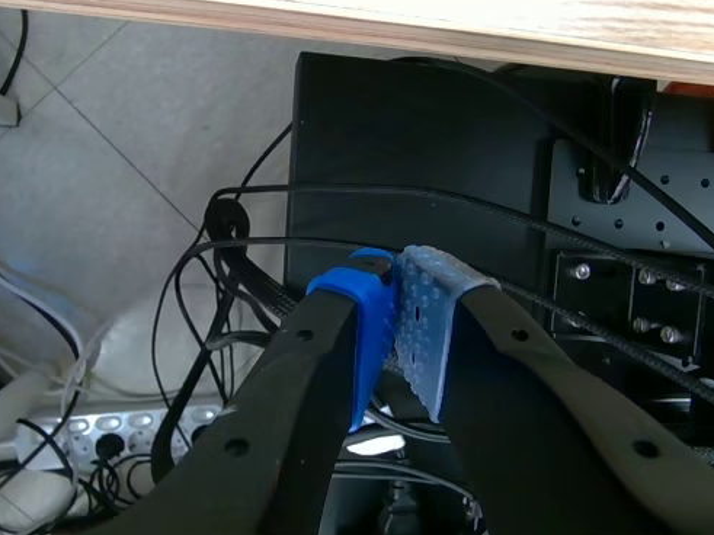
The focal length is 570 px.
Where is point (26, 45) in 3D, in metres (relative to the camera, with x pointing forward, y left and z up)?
(0.749, 0.445, 0.299)

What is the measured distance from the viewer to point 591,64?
0.417ft

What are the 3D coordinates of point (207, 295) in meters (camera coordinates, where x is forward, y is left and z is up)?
(0.821, 0.215, -0.041)

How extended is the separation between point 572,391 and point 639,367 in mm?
340

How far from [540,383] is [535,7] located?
7.5 cm

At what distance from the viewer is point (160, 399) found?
0.84 meters

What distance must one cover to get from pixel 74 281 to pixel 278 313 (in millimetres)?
576

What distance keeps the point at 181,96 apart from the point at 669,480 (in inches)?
32.56

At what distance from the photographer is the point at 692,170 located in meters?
0.38

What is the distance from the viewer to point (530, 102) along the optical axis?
35.2 cm

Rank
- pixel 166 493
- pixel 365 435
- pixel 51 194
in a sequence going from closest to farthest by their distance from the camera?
1. pixel 166 493
2. pixel 365 435
3. pixel 51 194

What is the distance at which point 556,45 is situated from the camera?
4.49 inches

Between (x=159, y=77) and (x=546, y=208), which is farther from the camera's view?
(x=159, y=77)

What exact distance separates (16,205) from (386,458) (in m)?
0.68

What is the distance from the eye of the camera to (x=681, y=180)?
1.233ft

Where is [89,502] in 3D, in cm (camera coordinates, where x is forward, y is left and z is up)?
(81.9, 38.3, -33.7)

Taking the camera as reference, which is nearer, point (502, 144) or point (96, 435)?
point (502, 144)

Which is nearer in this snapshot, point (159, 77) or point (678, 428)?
point (678, 428)

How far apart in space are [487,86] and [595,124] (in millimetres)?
75

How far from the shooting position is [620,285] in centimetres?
35.6

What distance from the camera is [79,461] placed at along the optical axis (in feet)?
2.63

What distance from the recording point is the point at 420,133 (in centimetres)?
35.0

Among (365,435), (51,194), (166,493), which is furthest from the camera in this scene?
(51,194)
